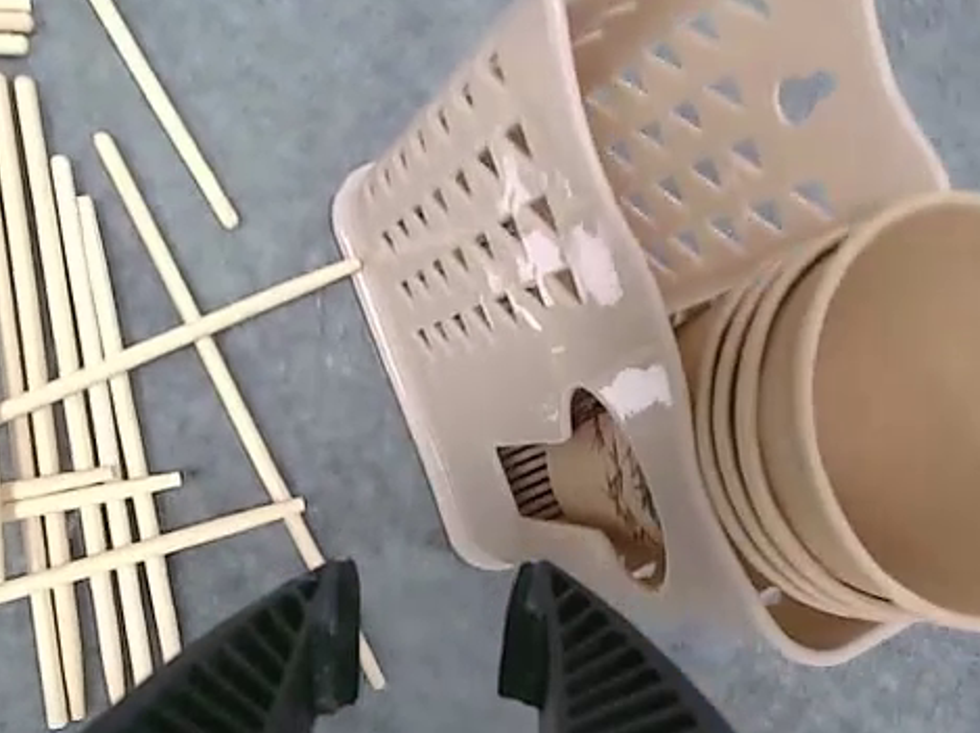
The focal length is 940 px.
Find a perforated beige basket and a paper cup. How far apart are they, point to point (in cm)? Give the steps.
Perforated beige basket: at (680, 105), depth ~ 24.8 cm
Paper cup: at (922, 402), depth ~ 19.9 cm
Gap in the image plane ~ 8.8 cm
Depth gap = 24.8 - 19.9 = 4.9 cm
Distance = sqrt(gap in the image plane**2 + depth gap**2) = sqrt(8.8**2 + 4.9**2) = 10.1 cm
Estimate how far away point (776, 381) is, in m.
0.157
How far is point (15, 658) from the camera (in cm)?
27.8
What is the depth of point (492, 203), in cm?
21.5
